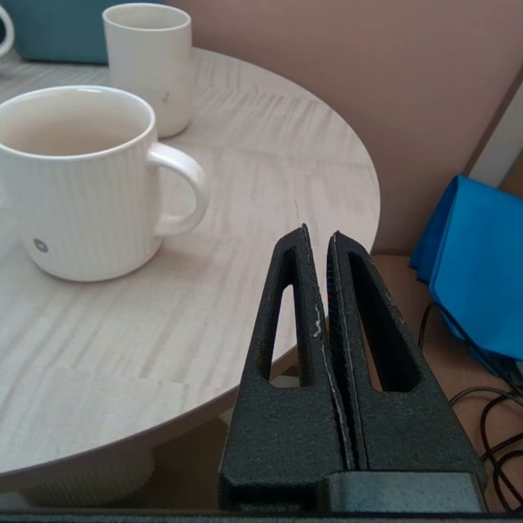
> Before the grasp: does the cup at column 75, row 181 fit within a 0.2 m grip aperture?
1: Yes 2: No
1: Yes
